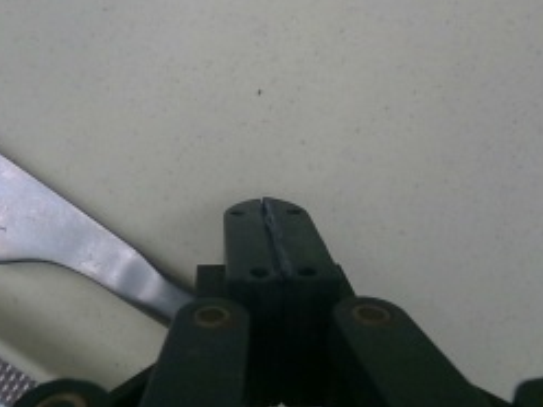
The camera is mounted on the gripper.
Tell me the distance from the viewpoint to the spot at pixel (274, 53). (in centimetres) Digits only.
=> 11.5
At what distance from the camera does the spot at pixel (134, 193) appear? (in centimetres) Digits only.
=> 10.9
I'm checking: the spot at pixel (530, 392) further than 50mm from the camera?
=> Yes
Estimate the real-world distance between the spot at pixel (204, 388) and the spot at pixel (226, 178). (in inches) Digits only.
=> 2.5
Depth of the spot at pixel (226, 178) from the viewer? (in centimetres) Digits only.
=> 11.2
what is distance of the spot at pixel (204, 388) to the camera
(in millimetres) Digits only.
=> 56
